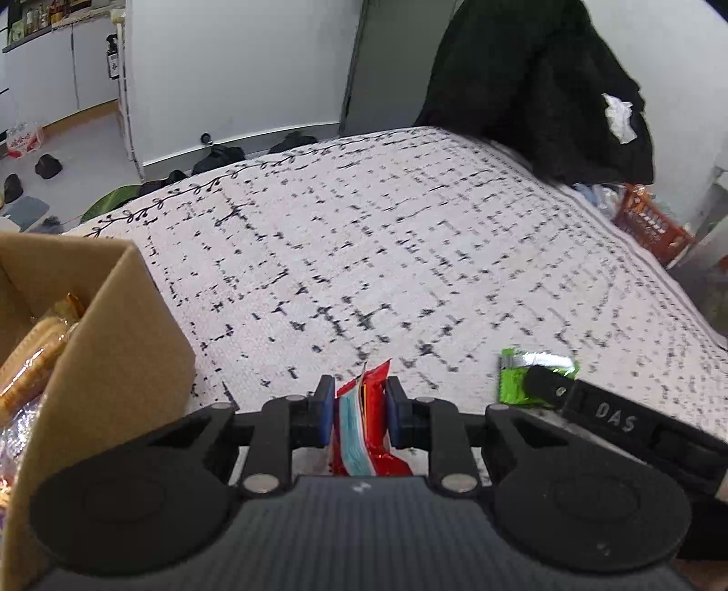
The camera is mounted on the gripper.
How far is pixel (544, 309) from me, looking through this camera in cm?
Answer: 26.4
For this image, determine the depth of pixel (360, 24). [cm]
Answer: 110.0
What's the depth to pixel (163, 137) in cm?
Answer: 99.6
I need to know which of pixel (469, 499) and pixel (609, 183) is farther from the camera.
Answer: pixel (609, 183)
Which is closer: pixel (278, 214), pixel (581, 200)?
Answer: pixel (278, 214)
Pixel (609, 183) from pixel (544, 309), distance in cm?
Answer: 43.2
